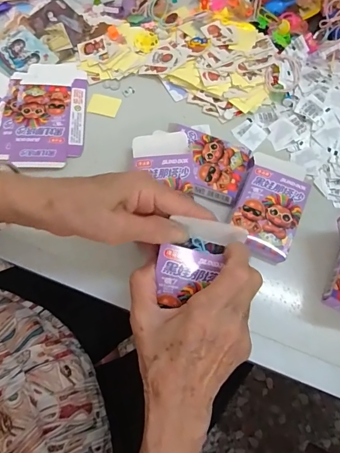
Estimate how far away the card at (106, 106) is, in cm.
45.9
